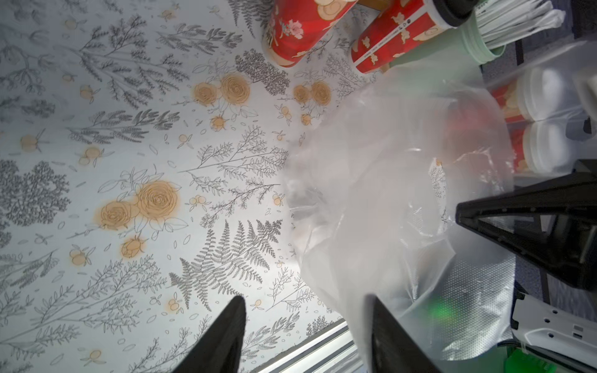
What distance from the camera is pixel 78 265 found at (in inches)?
8.67

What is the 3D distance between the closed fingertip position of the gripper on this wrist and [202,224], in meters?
0.222

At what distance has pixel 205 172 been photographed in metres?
0.279

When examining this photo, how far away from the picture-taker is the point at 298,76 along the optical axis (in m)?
0.347

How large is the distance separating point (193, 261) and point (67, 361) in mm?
139

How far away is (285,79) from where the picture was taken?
33.6cm

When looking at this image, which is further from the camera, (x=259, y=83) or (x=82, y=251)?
(x=259, y=83)

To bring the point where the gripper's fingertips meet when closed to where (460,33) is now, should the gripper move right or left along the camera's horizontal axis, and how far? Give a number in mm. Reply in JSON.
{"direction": "right", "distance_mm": 252}

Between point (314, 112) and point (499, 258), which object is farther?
point (314, 112)

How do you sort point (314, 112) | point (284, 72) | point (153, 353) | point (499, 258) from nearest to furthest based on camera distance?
point (499, 258), point (153, 353), point (284, 72), point (314, 112)

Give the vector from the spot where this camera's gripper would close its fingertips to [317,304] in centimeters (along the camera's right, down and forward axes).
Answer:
(2.8, 13.5, 25.4)

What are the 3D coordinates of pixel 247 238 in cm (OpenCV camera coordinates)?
(-7.7, 7.1, 30.0)

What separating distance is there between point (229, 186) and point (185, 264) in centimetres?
10.7

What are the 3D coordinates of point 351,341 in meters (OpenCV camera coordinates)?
(0.090, 0.262, 0.376)

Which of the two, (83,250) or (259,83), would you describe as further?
(259,83)

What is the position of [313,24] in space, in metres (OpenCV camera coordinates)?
(0.013, -0.168, 0.233)

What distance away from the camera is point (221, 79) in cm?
29.2

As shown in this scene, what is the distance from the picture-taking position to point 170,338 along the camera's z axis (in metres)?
0.254

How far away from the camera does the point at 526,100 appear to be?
37.1 cm

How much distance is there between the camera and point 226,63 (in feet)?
0.970

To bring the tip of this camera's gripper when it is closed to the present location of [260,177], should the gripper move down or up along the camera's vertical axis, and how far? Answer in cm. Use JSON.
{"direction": "up", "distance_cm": 6.2}

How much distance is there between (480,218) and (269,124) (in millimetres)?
271

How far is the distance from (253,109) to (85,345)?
0.320 metres

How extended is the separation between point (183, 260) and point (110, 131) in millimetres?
163

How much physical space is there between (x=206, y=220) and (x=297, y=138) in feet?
0.589

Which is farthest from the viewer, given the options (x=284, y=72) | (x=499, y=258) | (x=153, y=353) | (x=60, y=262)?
(x=284, y=72)

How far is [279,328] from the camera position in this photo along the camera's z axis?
318mm
